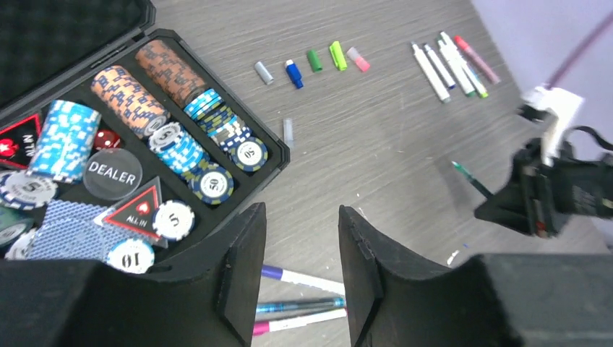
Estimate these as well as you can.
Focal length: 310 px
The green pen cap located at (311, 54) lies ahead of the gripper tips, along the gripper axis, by 33.0cm.
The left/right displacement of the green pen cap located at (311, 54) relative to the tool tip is 1.0cm to the right.
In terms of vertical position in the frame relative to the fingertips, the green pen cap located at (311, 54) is further up.
